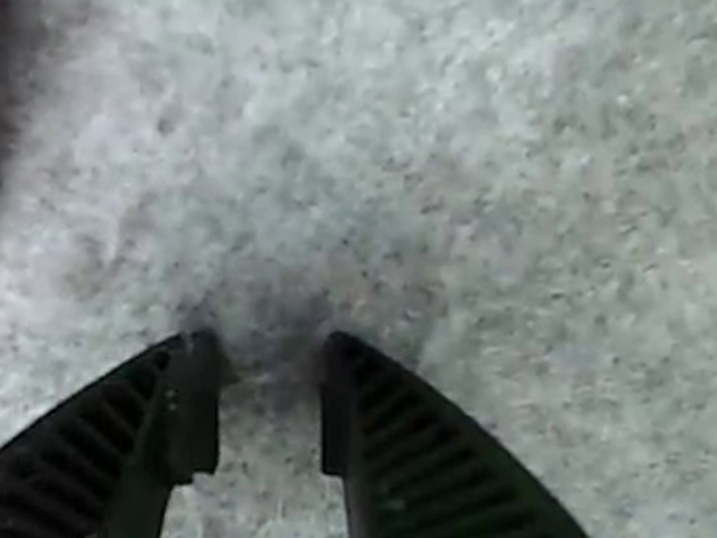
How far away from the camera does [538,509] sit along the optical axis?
97 millimetres

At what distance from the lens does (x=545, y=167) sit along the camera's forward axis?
13.8cm

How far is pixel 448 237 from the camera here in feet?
0.456

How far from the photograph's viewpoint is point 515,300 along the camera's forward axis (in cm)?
14.6

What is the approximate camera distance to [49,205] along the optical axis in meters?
0.125

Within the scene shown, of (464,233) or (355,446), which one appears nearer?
(355,446)

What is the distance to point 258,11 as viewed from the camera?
0.396 ft

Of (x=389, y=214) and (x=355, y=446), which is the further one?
(x=389, y=214)

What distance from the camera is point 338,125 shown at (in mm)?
129

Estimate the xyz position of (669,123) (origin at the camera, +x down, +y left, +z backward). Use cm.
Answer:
(-2.0, -4.3, -13.9)

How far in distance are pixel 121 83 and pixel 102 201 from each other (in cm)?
1.7

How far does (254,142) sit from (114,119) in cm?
1.9

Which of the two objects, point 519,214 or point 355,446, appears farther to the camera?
point 519,214

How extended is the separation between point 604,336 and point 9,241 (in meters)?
0.089

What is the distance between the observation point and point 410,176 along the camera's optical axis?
13.4 cm

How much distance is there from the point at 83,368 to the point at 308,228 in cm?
3.8

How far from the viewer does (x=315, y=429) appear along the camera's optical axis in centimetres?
14.8

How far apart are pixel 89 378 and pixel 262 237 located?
0.107 ft

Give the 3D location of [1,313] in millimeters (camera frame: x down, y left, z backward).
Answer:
(6, 50, -130)

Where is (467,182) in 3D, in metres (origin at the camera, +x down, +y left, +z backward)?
(-0.012, -0.015, -0.136)

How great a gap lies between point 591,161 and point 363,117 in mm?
33
